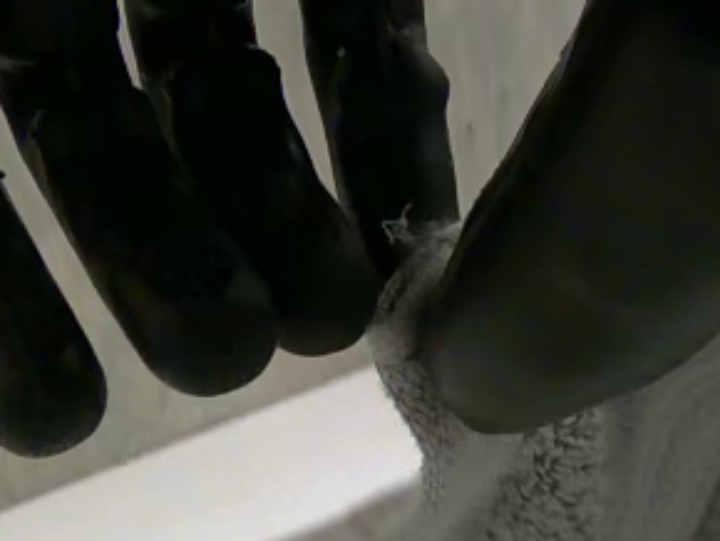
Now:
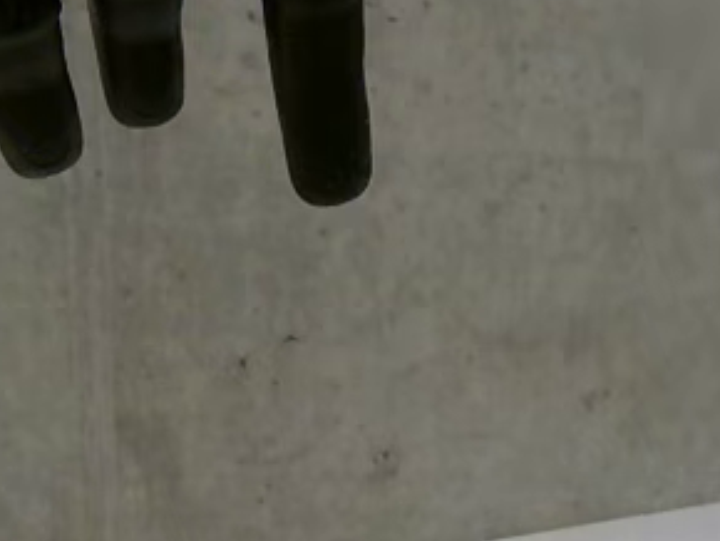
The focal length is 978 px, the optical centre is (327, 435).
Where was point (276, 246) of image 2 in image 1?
[477, 18]
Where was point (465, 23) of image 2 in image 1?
out of view
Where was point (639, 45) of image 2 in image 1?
out of view
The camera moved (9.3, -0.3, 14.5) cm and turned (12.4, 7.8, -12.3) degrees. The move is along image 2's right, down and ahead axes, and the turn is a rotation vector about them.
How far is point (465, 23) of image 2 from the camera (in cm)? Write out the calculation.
Match in image 1: out of view, so can't triangulate
Depth by eye ≈ 71.4 cm
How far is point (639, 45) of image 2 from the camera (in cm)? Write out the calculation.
Match in image 1: out of view, so can't triangulate
Depth by eye ≈ 79.5 cm
